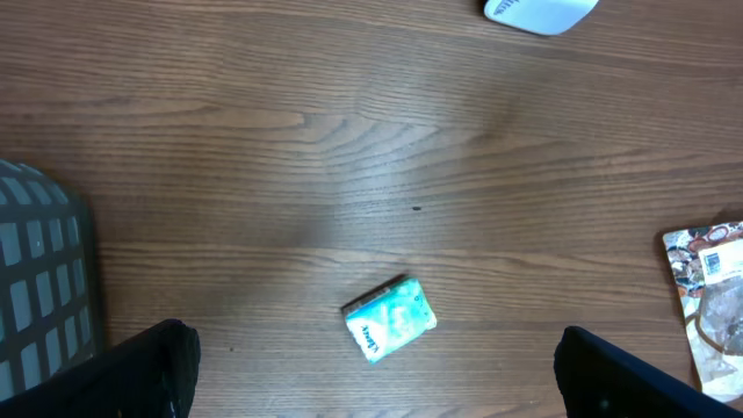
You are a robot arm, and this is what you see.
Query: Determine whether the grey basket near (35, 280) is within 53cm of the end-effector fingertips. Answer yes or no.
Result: yes
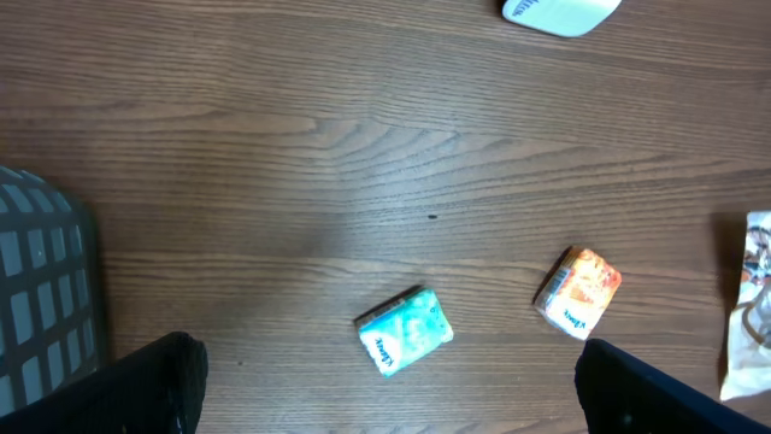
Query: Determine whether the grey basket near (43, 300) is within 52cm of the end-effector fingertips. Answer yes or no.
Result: yes
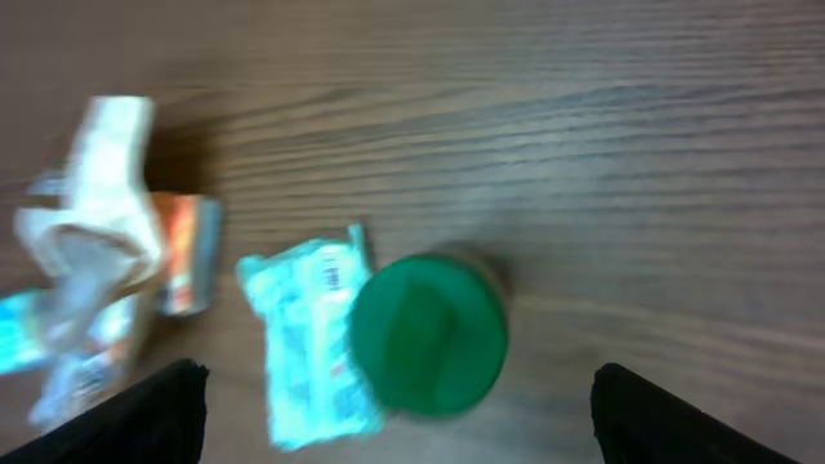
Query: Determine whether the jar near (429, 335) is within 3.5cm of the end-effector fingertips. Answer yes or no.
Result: no
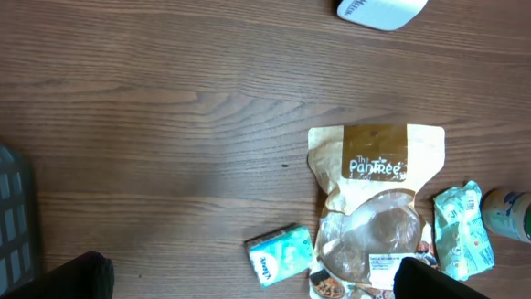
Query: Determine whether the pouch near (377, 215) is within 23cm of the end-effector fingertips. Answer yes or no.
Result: no
